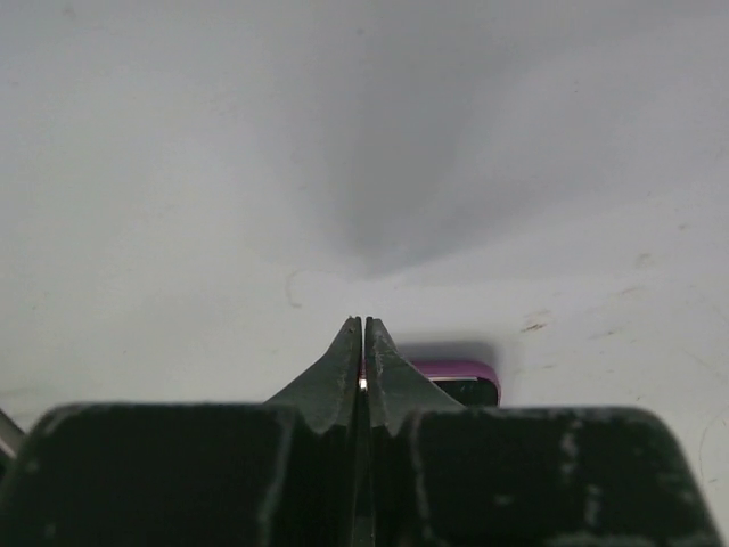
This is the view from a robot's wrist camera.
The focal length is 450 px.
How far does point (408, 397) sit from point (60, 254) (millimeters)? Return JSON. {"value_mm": 147}
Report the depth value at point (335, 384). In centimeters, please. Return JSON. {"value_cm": 9.1}
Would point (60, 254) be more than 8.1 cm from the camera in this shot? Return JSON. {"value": true}
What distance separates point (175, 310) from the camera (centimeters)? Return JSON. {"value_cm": 17.3}
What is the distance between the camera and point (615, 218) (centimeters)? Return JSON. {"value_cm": 15.0}
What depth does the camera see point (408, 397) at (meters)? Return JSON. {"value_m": 0.083}
